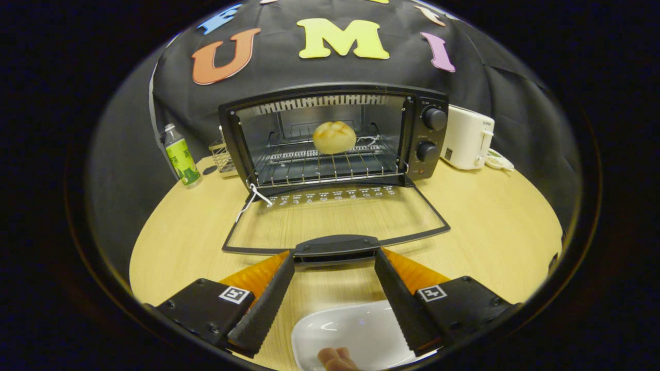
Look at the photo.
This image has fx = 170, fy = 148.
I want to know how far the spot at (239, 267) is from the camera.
approx. 16.9 centimeters
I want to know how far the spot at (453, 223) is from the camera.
approx. 20.4 centimeters
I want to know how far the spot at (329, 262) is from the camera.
approx. 14.7 centimeters
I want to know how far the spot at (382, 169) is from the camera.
approx. 26.5 centimeters
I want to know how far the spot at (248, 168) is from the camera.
approx. 23.0 centimeters
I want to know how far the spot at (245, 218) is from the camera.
approx. 24.0 centimeters
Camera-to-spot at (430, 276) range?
approx. 8.4 centimeters
